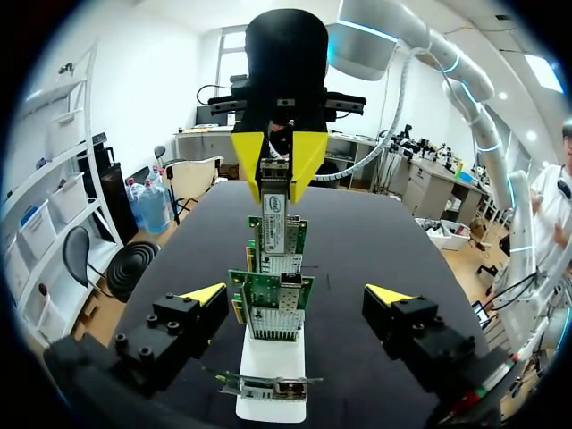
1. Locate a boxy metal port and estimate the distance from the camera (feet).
<292, 288>, 0.4 feet
